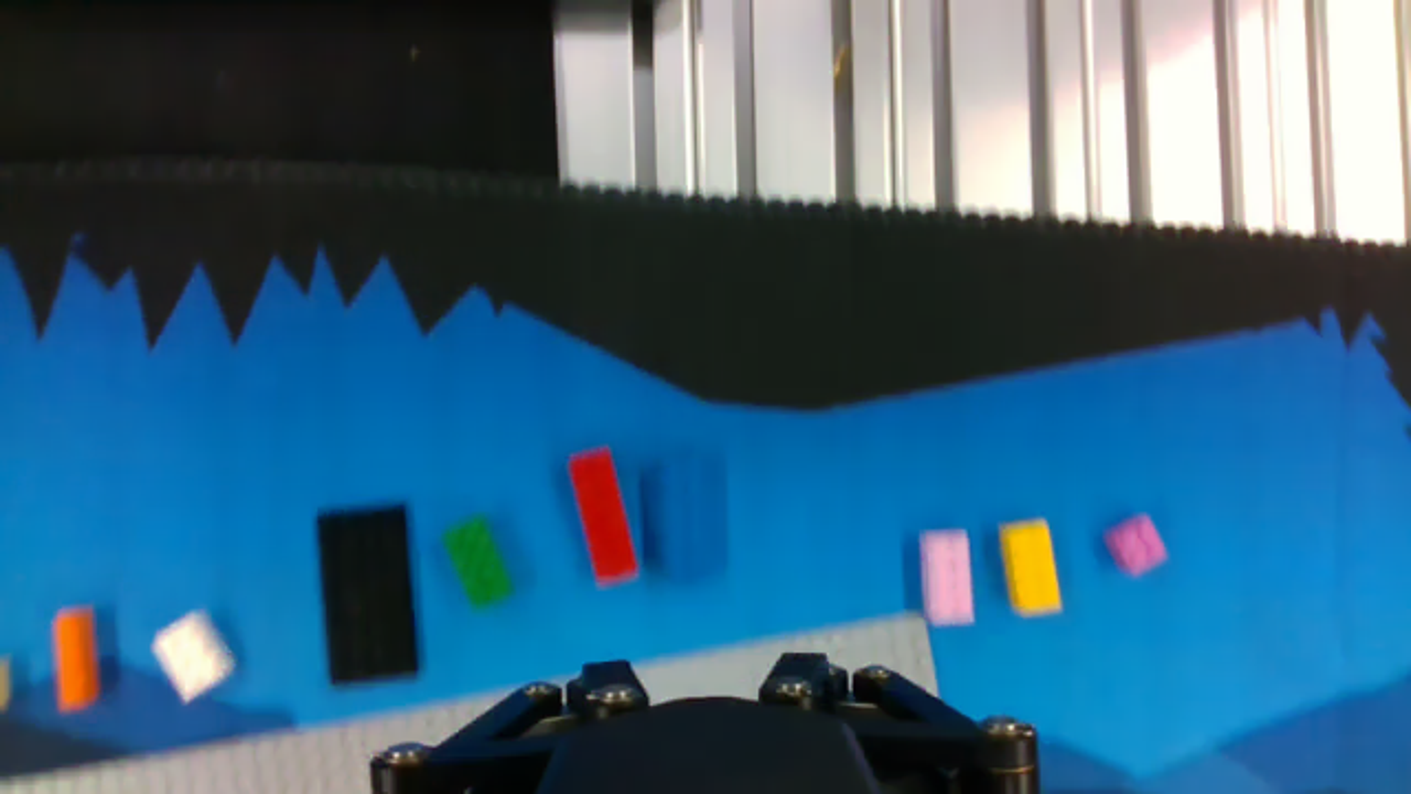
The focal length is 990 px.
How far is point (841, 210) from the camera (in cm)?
39.9
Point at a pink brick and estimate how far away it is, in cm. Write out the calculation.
Location: (949, 592)
Edge pixels: (943, 529), (950, 624)
Size in pixels = sqrt((950 - 943)^2 + (624 - 529)^2) = 95 px
Actual size: about 3.6 cm
Distance from the camera = focal length * actual size / size in pixels = 990 * 3.6 / 95 = 37.5 cm
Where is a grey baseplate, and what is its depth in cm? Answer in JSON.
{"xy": [300, 762], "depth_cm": 37.2}
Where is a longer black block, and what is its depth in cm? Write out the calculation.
Location: (369, 614)
Edge pixels: (361, 509), (375, 679)
Size in pixels = sqrt((375 - 361)^2 + (679 - 509)^2) = 171 px
Actual size: about 6.3 cm
Distance from the camera = focal length * actual size / size in pixels = 990 * 6.3 / 171 = 36.5 cm
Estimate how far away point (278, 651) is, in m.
0.374
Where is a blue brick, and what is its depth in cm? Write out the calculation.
Location: (684, 484)
Edge pixels: (684, 455), (684, 578)
Size in pixels = 578 - 455 = 123 px
Actual size: about 4.8 cm
Distance from the camera = focal length * actual size / size in pixels = 990 * 4.8 / 123 = 38.6 cm
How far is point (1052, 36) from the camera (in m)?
0.408
